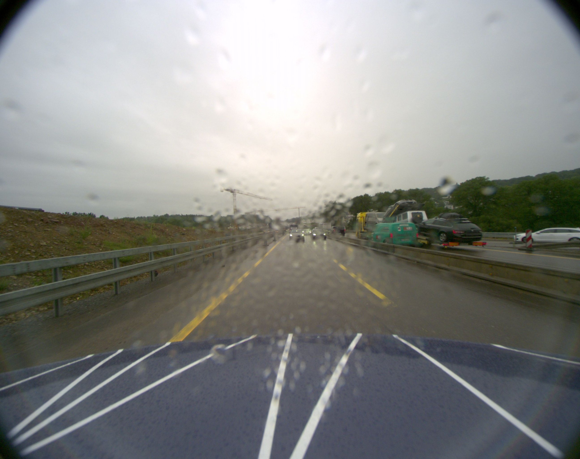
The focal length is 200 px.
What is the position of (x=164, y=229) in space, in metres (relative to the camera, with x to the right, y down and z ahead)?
(-12.28, -0.19, 19.76)

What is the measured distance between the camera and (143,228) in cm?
1726

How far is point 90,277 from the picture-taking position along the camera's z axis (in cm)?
878

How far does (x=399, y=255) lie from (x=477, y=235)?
497 centimetres

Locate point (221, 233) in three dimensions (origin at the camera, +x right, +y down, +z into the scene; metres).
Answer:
(-11.15, 0.31, 32.57)

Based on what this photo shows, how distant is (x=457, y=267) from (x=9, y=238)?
17.2 metres

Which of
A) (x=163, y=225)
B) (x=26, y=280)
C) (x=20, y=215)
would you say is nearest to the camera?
(x=26, y=280)

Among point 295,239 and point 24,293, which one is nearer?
point 24,293

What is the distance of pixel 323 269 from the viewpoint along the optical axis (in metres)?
8.42

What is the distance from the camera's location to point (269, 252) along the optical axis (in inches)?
578

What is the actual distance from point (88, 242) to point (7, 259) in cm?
396

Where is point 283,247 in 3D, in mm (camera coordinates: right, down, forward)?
(-672, 1364, 18332)

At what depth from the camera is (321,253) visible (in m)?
13.6

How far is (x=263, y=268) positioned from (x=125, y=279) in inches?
189

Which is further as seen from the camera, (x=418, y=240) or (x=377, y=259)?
(x=418, y=240)

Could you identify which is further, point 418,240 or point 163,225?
point 163,225

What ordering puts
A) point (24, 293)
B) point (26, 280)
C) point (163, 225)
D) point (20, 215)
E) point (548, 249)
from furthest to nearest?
point (163, 225) → point (548, 249) → point (20, 215) → point (24, 293) → point (26, 280)

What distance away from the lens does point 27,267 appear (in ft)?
25.7

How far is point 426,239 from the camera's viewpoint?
560 inches

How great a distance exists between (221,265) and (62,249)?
7.55 m

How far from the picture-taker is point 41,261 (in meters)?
8.40

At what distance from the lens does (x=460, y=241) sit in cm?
1178

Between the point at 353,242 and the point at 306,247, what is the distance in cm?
422
